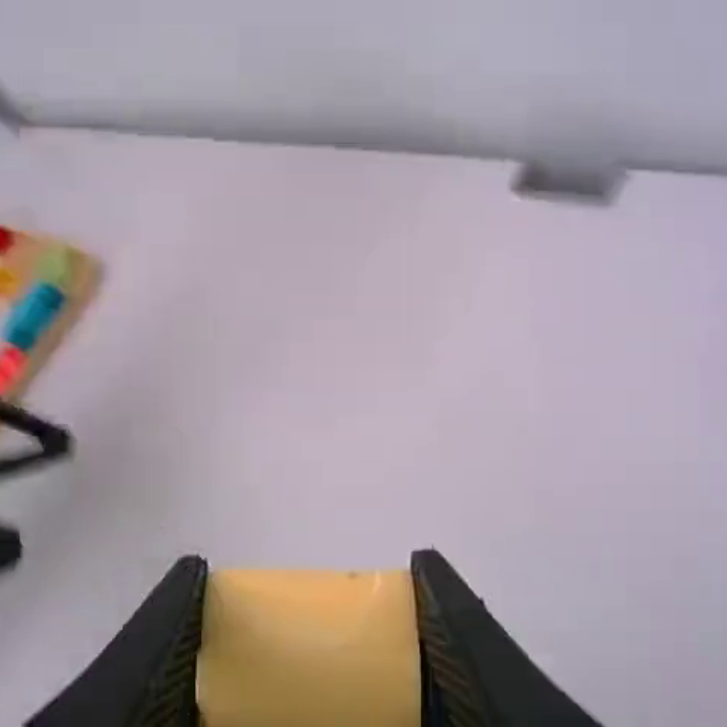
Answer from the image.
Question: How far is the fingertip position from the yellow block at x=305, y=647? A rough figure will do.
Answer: 0.01 meters

